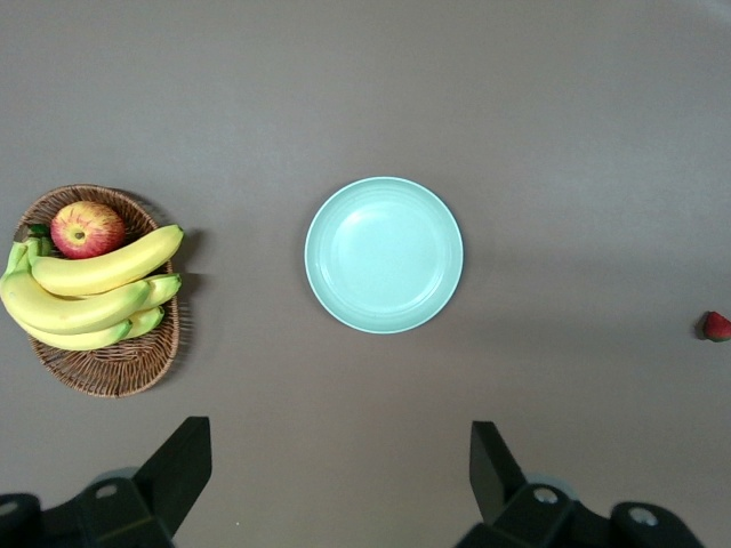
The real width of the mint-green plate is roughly 20 centimetres.
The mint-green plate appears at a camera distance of 57 centimetres.
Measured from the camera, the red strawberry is 58 centimetres away.
